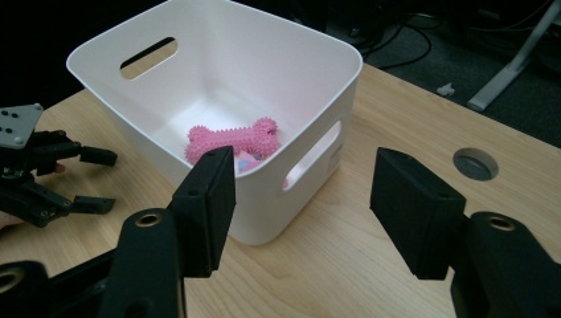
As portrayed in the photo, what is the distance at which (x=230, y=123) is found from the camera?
410mm

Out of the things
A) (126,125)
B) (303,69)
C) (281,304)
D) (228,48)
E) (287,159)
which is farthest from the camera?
(228,48)

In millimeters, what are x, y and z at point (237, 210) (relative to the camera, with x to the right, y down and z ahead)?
(-33, 40, 225)

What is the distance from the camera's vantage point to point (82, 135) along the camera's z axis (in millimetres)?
426

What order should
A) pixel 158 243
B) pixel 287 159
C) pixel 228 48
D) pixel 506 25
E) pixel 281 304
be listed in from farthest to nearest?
pixel 506 25 → pixel 228 48 → pixel 281 304 → pixel 287 159 → pixel 158 243

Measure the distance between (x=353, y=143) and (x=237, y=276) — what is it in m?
0.21

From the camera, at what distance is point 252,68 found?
37.9 cm

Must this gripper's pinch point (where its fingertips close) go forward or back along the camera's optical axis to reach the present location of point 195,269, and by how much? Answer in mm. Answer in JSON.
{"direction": "back", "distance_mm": 39}

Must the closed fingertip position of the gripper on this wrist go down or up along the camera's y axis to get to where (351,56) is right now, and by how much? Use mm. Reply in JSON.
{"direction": "up", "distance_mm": 100}

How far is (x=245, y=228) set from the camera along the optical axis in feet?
0.84

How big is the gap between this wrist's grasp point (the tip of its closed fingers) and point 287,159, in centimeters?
9.4

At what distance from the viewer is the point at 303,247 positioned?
30.1 centimetres

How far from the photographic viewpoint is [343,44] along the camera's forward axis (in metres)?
0.26

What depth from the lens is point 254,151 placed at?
0.34 metres

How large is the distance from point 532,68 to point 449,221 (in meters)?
1.85

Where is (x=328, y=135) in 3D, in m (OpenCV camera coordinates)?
(0.059, -0.028, 0.347)

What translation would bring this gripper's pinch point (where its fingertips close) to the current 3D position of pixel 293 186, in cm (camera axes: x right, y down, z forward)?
(0.2, 1.7, 13.5)

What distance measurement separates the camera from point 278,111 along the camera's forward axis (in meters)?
0.40

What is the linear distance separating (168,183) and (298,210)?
17.3 cm

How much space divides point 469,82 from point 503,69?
0.17 meters

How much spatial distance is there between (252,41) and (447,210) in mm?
326

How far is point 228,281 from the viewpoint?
0.937ft

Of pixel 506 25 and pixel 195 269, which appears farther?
pixel 506 25

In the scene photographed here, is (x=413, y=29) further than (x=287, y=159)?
Yes

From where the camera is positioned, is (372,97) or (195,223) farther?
(372,97)

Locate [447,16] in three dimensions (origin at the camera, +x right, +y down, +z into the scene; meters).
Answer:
(0.885, -0.749, 1.504)

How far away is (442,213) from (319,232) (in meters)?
0.25
